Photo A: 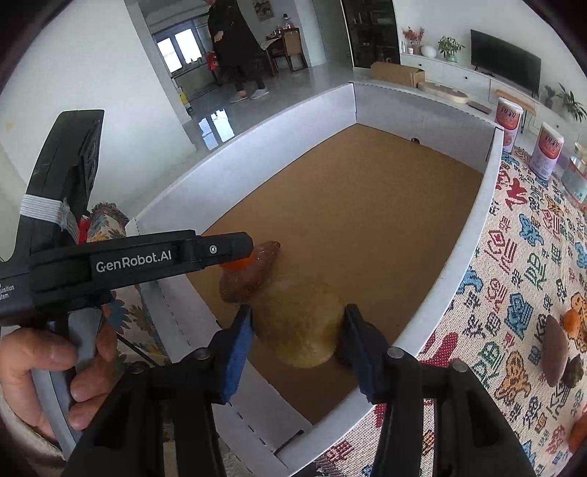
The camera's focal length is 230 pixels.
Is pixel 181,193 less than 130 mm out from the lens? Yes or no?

no

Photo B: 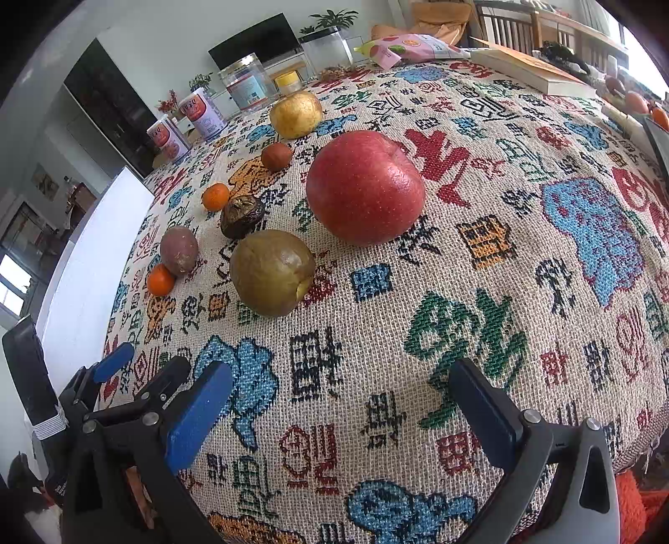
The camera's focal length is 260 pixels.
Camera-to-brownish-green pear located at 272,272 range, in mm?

124 mm

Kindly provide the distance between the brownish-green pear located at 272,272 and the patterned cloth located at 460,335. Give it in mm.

98 mm

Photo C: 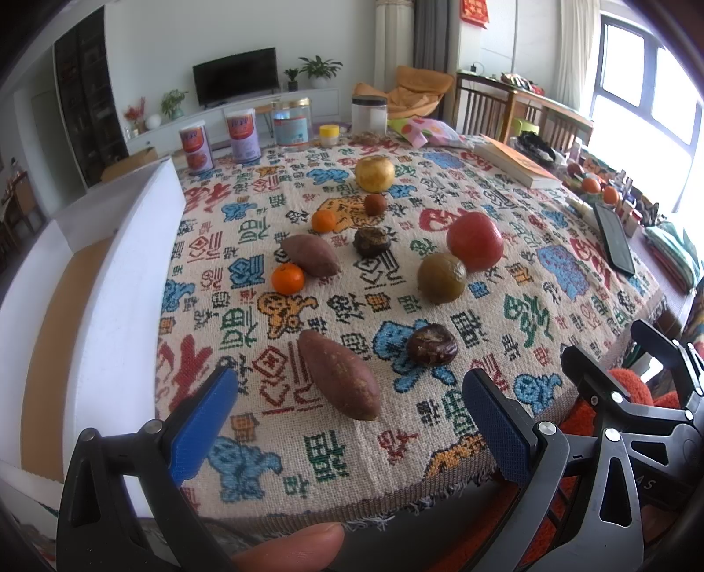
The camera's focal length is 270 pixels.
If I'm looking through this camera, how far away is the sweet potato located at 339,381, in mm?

177 mm

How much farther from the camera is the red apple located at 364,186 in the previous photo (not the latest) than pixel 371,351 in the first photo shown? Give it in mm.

37 mm

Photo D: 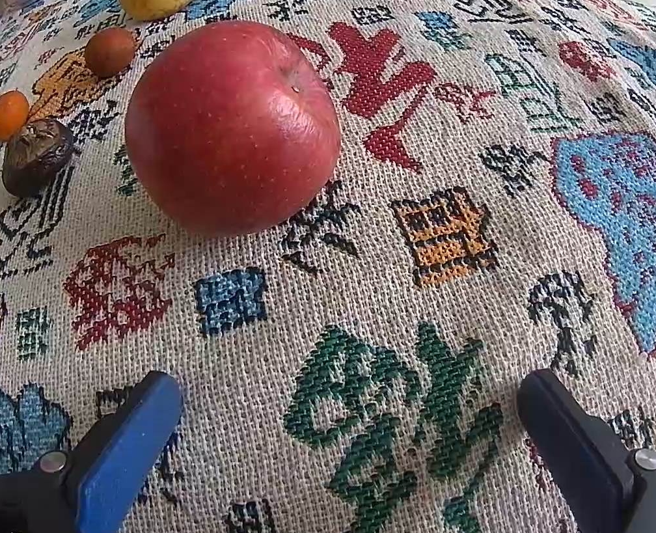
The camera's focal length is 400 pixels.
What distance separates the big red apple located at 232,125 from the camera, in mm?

92 mm

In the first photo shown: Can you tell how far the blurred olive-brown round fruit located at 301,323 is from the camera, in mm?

95 mm

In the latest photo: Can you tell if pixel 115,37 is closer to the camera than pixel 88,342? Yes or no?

no

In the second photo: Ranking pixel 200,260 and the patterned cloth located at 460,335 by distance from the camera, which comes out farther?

pixel 200,260

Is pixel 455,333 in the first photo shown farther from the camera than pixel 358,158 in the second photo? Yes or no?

yes

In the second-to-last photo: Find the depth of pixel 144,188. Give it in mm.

267 mm

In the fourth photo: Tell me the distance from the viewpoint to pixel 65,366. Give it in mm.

117 mm

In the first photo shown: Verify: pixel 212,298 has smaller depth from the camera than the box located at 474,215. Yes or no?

no

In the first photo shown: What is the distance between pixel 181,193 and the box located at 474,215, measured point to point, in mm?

320 mm

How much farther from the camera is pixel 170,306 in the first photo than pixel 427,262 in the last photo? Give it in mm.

21 mm

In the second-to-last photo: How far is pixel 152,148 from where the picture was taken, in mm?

1962 mm

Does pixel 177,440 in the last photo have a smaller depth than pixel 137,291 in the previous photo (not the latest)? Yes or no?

yes

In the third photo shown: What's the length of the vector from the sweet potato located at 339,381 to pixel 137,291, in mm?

218 mm

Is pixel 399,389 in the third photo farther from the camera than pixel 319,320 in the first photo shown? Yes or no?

yes

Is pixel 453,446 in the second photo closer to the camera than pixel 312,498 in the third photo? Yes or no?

yes

